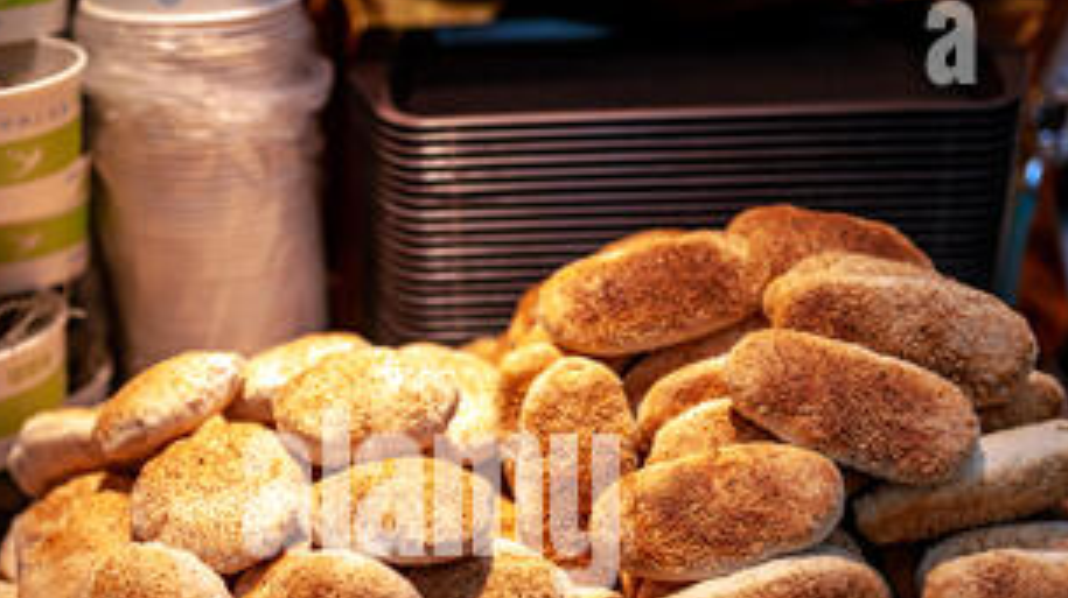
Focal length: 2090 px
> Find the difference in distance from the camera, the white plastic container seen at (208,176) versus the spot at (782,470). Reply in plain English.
The range offset of the white plastic container seen at (208,176) beyond the spot at (782,470) is 264 millimeters.
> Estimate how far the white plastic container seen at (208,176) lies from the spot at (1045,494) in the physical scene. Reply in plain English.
The distance of the spot at (1045,494) from the white plastic container seen at (208,176) is about 550 millimeters.
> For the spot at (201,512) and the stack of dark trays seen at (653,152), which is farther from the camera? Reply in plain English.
In terms of distance to the camera, between the spot at (201,512) and the stack of dark trays seen at (653,152) the larger belongs to the stack of dark trays seen at (653,152).
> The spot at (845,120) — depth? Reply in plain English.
From the lens, the spot at (845,120) is about 1250 millimeters away.
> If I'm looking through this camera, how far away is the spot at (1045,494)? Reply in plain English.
The depth of the spot at (1045,494) is 1055 millimeters.
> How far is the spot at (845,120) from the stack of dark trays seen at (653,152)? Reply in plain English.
The actual distance between the spot at (845,120) and the stack of dark trays seen at (653,152) is close to 116 millimeters.
